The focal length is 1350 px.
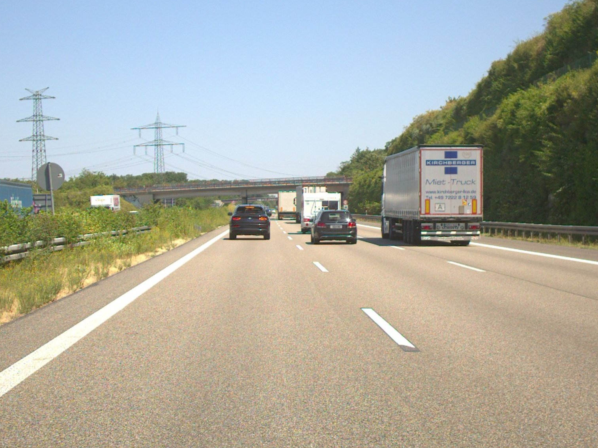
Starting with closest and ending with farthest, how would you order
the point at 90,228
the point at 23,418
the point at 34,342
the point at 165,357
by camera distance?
the point at 23,418, the point at 165,357, the point at 34,342, the point at 90,228

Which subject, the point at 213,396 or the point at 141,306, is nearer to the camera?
the point at 213,396

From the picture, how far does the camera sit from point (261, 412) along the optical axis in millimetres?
10099

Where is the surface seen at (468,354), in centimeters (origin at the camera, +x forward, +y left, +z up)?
(1415, -177, -136)

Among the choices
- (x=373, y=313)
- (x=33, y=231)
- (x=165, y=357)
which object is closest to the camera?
(x=165, y=357)

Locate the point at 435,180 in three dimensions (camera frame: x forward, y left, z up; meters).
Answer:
(52.38, -5.27, 1.66)

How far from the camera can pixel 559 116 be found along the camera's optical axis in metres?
76.1

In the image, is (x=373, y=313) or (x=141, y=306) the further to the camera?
(x=141, y=306)

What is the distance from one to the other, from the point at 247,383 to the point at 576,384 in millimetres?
2867

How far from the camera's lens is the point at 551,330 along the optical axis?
55.6ft

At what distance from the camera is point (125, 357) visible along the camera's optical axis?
13.8 meters

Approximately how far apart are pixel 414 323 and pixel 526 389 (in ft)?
20.6

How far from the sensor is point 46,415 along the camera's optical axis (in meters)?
10.0

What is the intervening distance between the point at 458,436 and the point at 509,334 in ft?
24.1

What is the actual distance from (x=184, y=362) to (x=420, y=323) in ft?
17.6

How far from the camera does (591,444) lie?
8824 millimetres

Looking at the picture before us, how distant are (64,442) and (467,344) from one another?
735cm

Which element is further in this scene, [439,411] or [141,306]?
[141,306]

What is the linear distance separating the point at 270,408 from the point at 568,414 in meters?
2.23

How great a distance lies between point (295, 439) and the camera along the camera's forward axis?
354 inches

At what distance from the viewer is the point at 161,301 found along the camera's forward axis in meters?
21.9

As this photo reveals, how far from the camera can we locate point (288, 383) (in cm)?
1179

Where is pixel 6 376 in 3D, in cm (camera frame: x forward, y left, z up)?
(1204, 261, -135)
